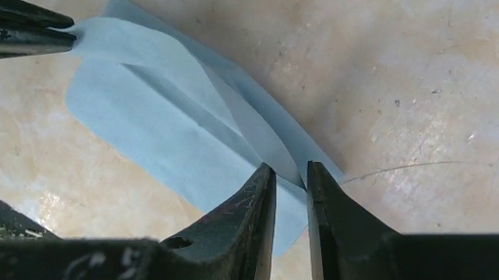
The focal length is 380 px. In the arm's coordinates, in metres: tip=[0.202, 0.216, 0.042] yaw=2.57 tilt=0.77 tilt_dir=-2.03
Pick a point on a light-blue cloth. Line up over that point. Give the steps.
Light-blue cloth: pixel (176, 107)
Going straight down, the gripper lands at: (293, 168)
Offset right in the picture ≈ -0.062 m
Offset up in the picture ≈ 0.020 m
Picture right, in the arm's axes = (cos(yaw), sin(yaw)) = (cos(2.57), sin(2.57)) = (-0.841, 0.541)
Picture up, in the arm's axes = (-sin(yaw), cos(yaw)) = (-0.541, -0.841)
Move = offset right * picture right + offset up * picture up = -0.062 * (-0.841, 0.541) + 0.020 * (-0.541, -0.841) = (0.041, -0.050) m
Goal = tip + move = (0.202, 0.216) + (0.041, -0.050) = (0.243, 0.166) m
Length of the move = sqrt(0.041^2 + (-0.050)^2) = 0.065 m
Already lined up (within 0.02 m)? 0.065 >= 0.02, so no
